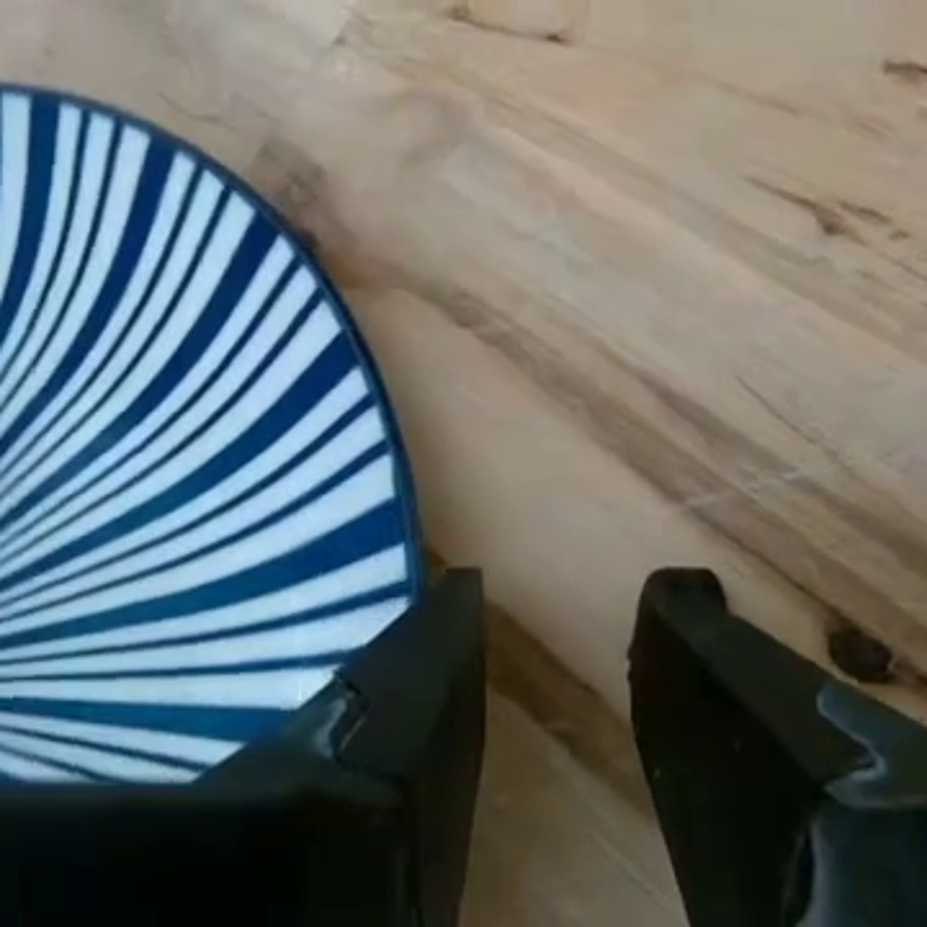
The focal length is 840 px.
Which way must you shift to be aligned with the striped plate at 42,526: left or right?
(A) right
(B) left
B

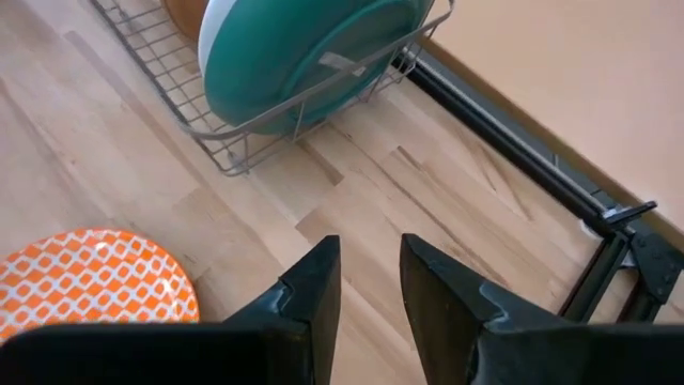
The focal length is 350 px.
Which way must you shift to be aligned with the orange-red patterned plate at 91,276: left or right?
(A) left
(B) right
A

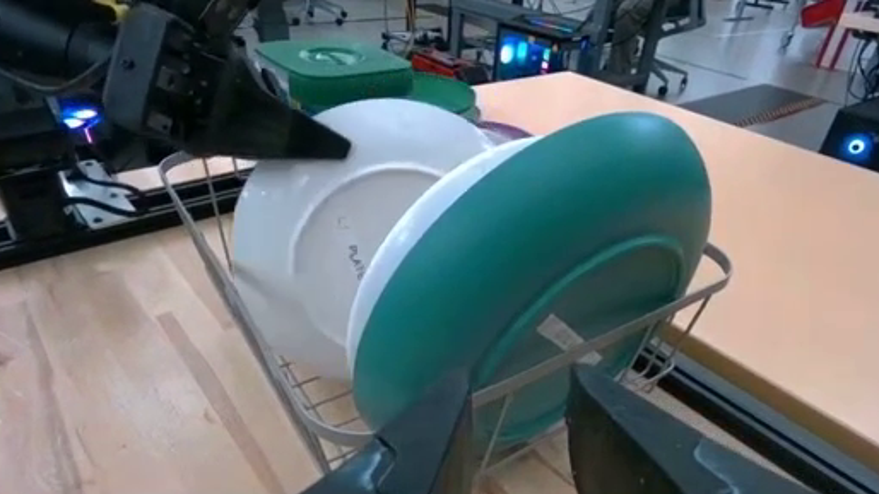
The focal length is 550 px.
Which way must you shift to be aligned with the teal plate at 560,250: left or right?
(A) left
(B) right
B

